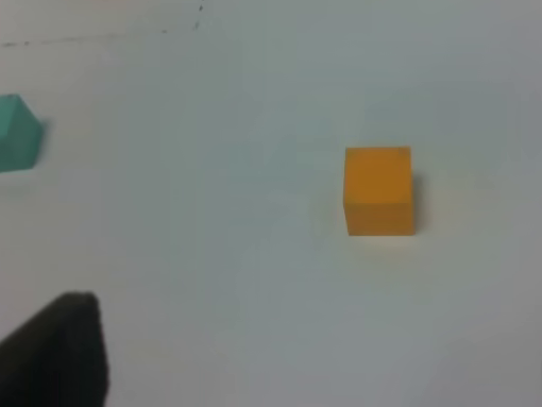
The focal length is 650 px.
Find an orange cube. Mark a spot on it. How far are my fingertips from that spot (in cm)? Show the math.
Where the fingertips would meet: pixel (312, 314), depth ≈ 12.0 cm
Orange cube: pixel (378, 191), depth ≈ 38.1 cm
Ahead = object depth - fingertip depth = 38.1 - 12.0 = 26.1 cm
Right of the fingertips ≈ 4.5 cm
Down from the fingertips ≈ -0.7 cm
Straight-line distance = √(ahead² + right² + down²) = √(26.1² + 4.5² + (-0.7)²) = 26.5 cm
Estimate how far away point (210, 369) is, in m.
0.361
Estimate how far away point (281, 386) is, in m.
0.350
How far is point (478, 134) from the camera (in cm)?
44.0
